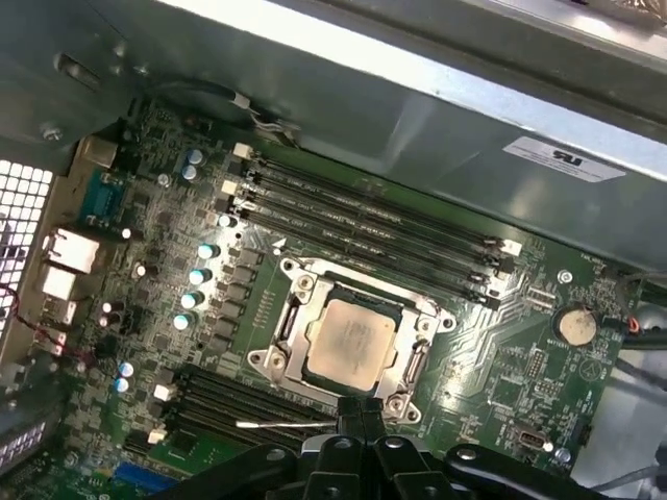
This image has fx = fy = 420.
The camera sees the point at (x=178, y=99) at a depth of 21 cm.
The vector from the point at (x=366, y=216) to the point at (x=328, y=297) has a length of 5 cm.
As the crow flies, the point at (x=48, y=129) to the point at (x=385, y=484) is 17 cm.
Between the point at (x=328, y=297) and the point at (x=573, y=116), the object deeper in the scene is the point at (x=328, y=297).
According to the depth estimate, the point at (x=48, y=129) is 16 cm from the camera.
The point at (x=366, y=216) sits 23 cm from the camera.
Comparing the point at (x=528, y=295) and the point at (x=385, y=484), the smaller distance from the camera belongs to the point at (x=385, y=484).
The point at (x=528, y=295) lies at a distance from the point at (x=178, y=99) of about 21 cm.
